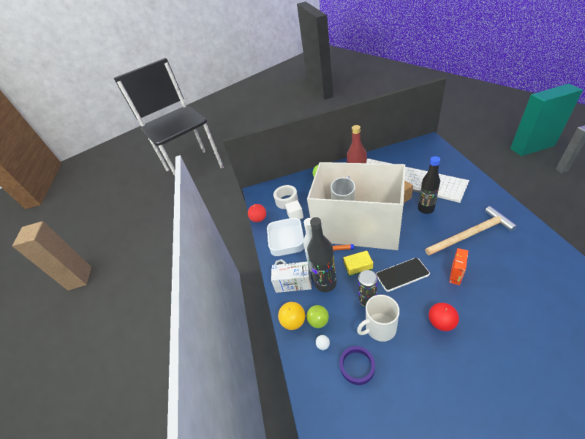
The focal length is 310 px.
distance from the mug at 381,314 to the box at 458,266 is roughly 27 centimeters
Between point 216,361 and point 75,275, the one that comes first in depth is point 216,361.
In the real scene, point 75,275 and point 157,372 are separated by 91 centimeters, point to point.
